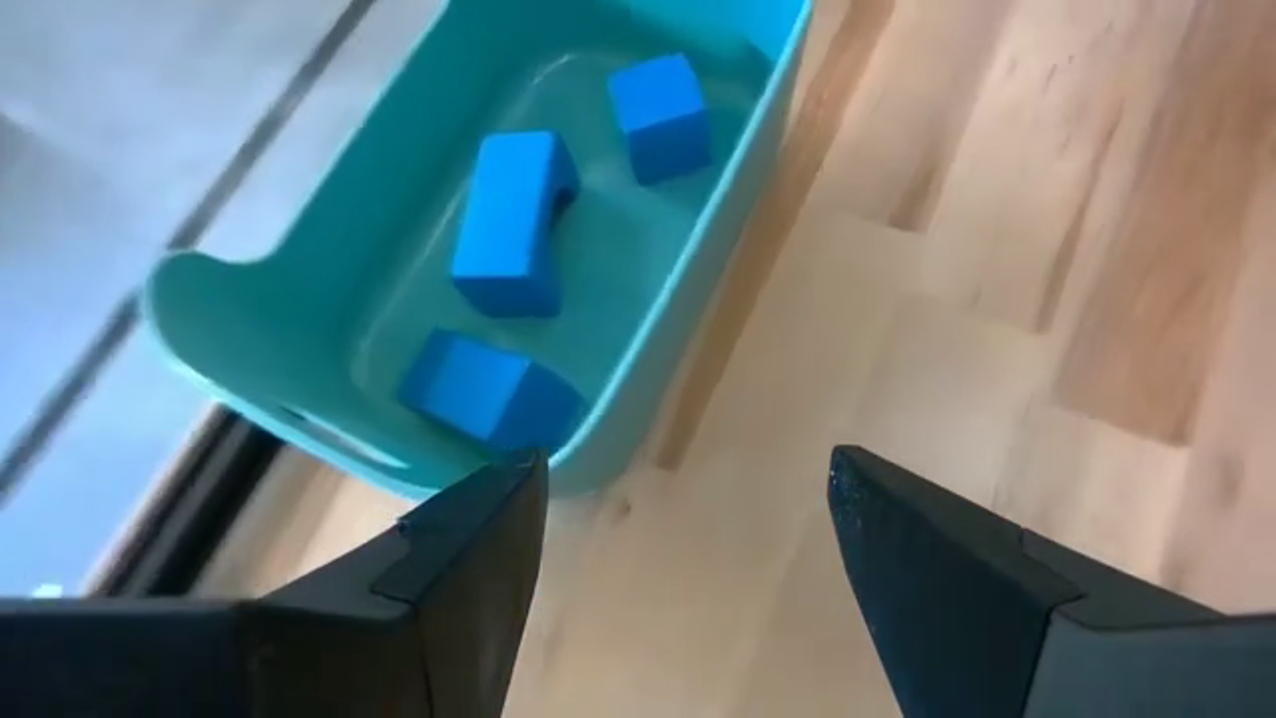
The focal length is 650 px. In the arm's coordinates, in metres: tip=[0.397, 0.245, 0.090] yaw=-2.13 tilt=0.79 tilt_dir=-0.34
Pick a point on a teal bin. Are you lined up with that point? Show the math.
Teal bin: at (294, 328)
Going straight down, the gripper lands at: (747, 554)
Error right in the picture ≈ -0.145 m
Error up in the picture ≈ 0.074 m
Picture right, in the arm's axes = (cos(yaw), sin(yaw)) = (cos(-2.13), sin(-2.13)) = (-0.531, -0.848)
Picture up, in the arm's axes = (-sin(yaw), cos(yaw)) = (0.848, -0.531)
Move = error right × picture right + error up × picture up = -0.145 × (-0.531, -0.848) + 0.074 × (0.848, -0.531) = (0.140, 0.084) m
Target = tip + move = (0.397, 0.245) + (0.140, 0.084) = (0.537, 0.329) m
Length of the move = √(0.140² + 0.084²) = 0.163 m
Lined up (within 0.02 m)? 0.163 ≥ 0.02, so no
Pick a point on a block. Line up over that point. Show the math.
Block: at (525, 186)
Going straight down, the gripper lands at: (747, 554)
Error right in the picture ≈ -0.064 m
Error up in the picture ≈ 0.118 m
Picture right, in the arm's axes = (cos(yaw), sin(yaw)) = (cos(-2.13), sin(-2.13)) = (-0.531, -0.848)
Picture up, in the arm's axes = (-sin(yaw), cos(yaw)) = (0.848, -0.531)
Move = error right × picture right + error up × picture up = -0.064 × (-0.531, -0.848) + 0.118 × (0.848, -0.531) = (0.134, -0.008) m
Target = tip + move = (0.397, 0.245) + (0.134, -0.008) = (0.531, 0.237) m
Length of the move = √(0.134² + (-0.008)²) = 0.134 m
Already lined up (within 0.02 m)? 0.134 ≥ 0.02, so no
